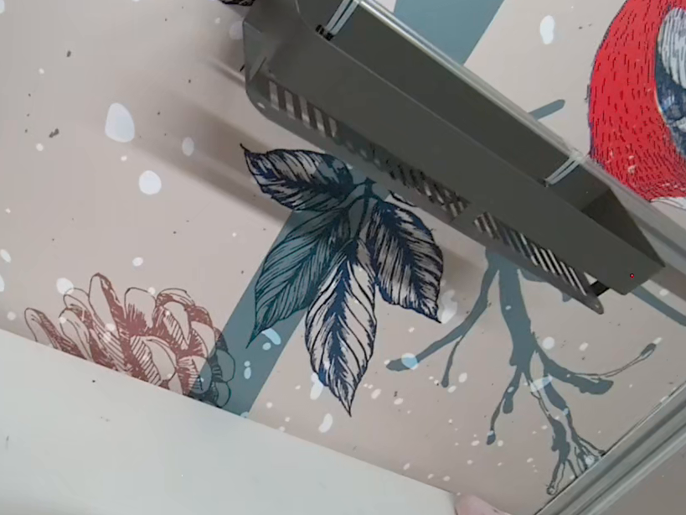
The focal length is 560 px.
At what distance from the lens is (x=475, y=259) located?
0.743 meters

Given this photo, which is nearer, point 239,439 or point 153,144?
point 153,144

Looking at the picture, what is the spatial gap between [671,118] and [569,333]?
255mm

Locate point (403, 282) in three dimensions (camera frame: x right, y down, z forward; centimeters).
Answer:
(6.3, 3.1, 72.3)

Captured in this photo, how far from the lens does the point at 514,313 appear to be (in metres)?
0.799

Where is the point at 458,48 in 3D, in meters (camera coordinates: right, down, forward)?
(0.098, -0.180, 0.619)

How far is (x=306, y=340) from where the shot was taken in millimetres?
709

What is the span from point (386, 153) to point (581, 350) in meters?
0.533

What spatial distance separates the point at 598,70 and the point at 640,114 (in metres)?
0.075

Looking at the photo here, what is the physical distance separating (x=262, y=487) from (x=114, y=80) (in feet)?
1.387

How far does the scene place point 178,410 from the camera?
24.46 inches

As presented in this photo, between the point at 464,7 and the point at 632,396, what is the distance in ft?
1.945

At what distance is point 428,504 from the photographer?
2.680 ft

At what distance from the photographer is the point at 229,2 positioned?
0.523m

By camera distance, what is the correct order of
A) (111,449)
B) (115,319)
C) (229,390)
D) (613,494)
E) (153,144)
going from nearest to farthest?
(111,449)
(153,144)
(115,319)
(229,390)
(613,494)

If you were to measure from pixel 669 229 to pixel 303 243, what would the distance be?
39.3cm

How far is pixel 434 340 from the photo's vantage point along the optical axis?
779mm

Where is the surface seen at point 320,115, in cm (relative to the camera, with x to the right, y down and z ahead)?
(-2.1, -8.9, 41.6)

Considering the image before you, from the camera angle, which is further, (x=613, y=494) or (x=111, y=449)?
(x=613, y=494)

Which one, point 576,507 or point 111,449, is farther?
point 576,507

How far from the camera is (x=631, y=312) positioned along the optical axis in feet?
2.796

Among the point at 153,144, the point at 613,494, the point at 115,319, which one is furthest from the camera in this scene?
the point at 613,494

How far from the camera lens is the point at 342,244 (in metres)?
0.671
